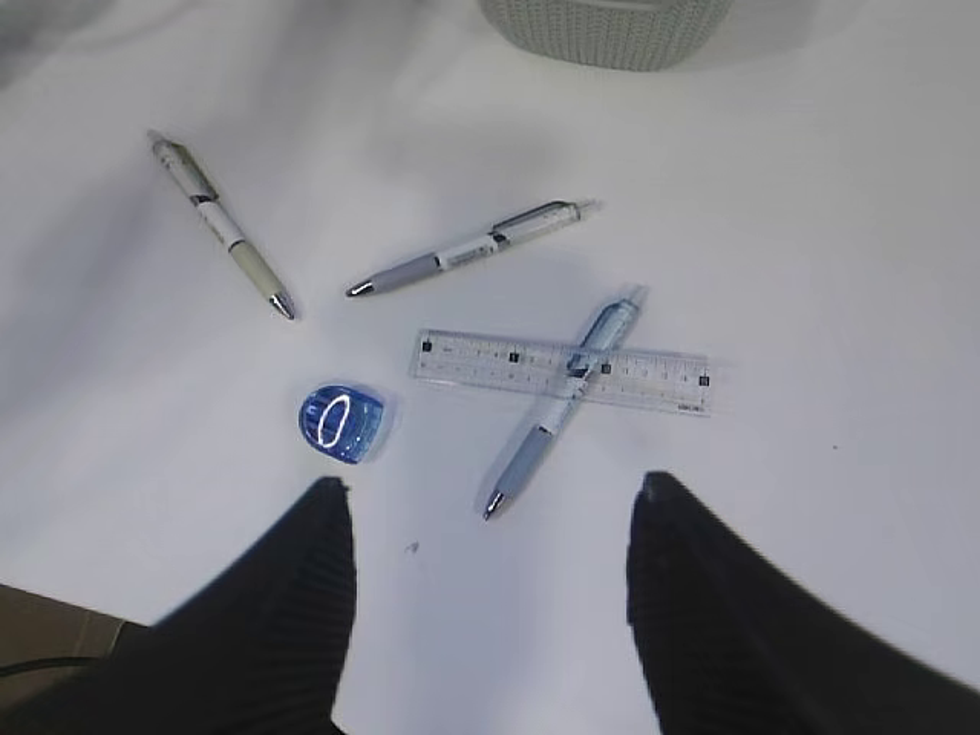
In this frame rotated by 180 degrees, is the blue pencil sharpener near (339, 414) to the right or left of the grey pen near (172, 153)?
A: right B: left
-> B: left
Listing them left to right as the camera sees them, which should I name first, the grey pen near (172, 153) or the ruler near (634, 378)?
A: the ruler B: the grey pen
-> B: the grey pen
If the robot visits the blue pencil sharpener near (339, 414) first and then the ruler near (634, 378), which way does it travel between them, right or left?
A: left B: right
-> B: right
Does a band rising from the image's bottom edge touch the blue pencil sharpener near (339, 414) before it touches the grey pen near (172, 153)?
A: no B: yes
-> B: yes
